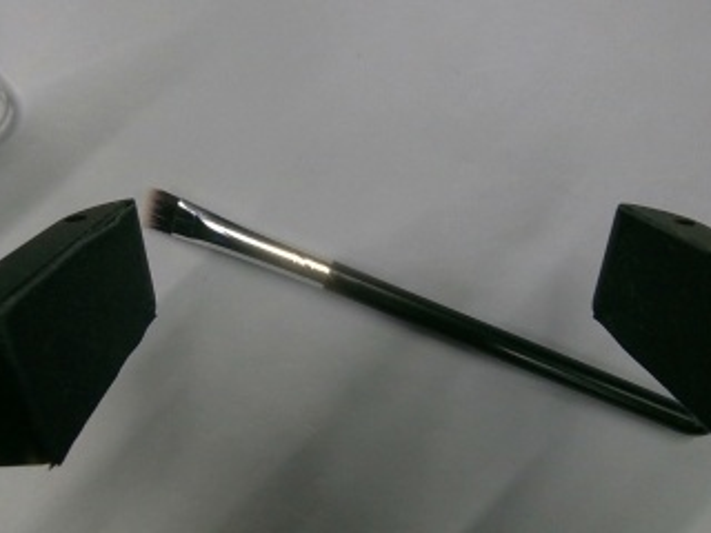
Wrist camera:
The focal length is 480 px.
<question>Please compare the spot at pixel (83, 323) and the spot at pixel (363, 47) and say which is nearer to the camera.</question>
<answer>spot at pixel (83, 323)</answer>
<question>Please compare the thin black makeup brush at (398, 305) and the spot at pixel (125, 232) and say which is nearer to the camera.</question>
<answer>spot at pixel (125, 232)</answer>
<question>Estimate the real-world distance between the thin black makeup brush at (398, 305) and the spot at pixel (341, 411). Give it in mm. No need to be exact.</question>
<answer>30</answer>
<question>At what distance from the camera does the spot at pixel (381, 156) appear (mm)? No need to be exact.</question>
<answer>127</answer>
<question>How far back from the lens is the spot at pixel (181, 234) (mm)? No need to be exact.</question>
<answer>122</answer>
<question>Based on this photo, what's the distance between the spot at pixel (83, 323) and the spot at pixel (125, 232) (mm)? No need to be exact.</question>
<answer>18</answer>
